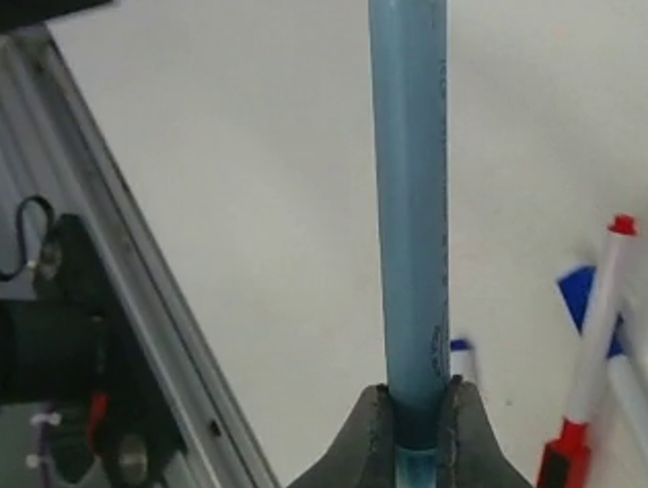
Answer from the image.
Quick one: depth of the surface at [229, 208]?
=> The surface at [229, 208] has a depth from the camera of 17.8 in.
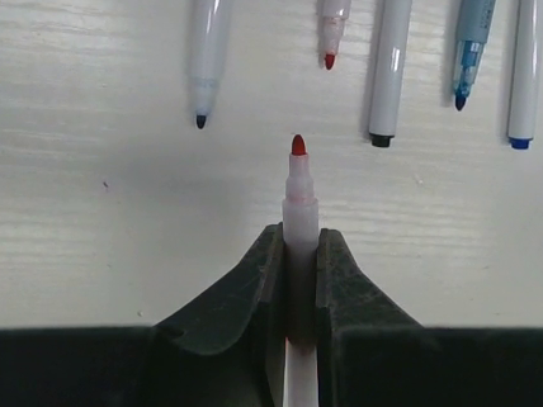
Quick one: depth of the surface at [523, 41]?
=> The surface at [523, 41] has a depth from the camera of 7.0 in.
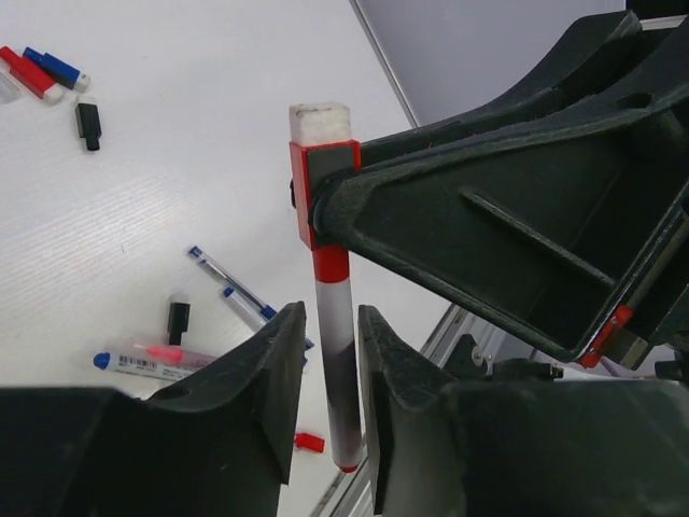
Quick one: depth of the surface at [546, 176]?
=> The surface at [546, 176] has a depth from the camera of 4.2 in.
